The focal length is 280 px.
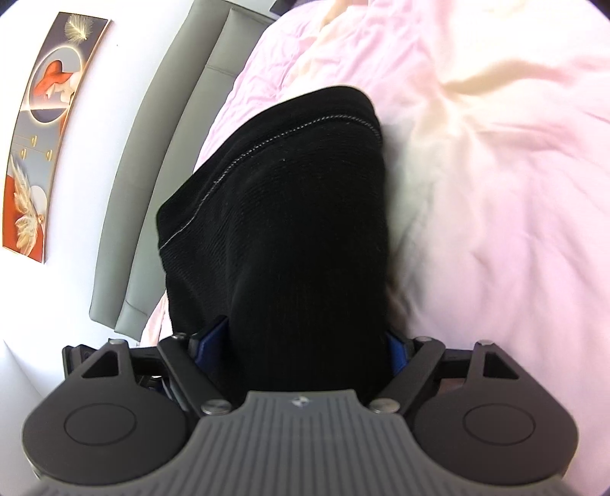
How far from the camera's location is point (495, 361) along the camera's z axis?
0.072 meters

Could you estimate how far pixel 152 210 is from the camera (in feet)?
4.196

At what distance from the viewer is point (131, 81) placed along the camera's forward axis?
108.7 centimetres

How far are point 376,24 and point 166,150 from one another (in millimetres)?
1213

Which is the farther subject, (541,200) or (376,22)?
(376,22)

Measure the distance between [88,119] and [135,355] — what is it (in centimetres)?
169.8

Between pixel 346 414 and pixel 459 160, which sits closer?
pixel 346 414

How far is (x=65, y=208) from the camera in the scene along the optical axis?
49.81 inches

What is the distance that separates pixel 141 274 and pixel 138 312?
29.4cm

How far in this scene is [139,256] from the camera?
1342 millimetres

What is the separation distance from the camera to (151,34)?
0.988 metres

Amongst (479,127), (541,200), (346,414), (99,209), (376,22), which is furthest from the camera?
(99,209)

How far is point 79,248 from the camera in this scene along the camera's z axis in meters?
1.406

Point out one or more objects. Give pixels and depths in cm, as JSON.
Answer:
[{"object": "grey padded headboard", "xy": [152, 171], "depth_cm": 123.0}, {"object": "pink bedsheet", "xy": [495, 152], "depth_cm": 12.5}]

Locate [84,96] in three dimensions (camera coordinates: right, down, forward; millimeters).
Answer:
(-1197, -867, 1020)

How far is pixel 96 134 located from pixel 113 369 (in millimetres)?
1672

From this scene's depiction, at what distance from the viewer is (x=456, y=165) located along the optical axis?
0.477 feet

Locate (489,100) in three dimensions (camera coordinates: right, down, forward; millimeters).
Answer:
(119, -98, 132)
